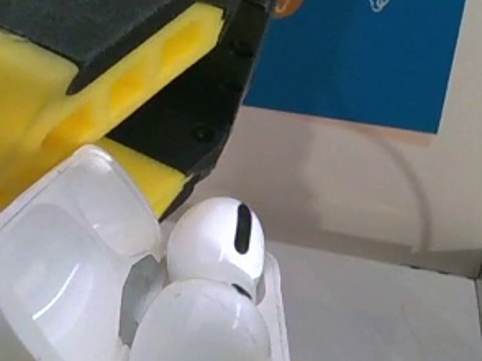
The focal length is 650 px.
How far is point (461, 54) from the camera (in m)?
0.649
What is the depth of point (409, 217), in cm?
73.4
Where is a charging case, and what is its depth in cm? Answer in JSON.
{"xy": [46, 296], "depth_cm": 6.4}
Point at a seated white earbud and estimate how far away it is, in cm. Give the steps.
Location: (199, 355)
Edge pixels: (128, 358), (269, 358)
Apparent size = 269 - 128 = 141 px
Real size ≈ 1.4 cm
Depth = focal length · real size / apparent size = 650 · 1.4 / 141 = 6.5 cm
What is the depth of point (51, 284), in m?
0.066
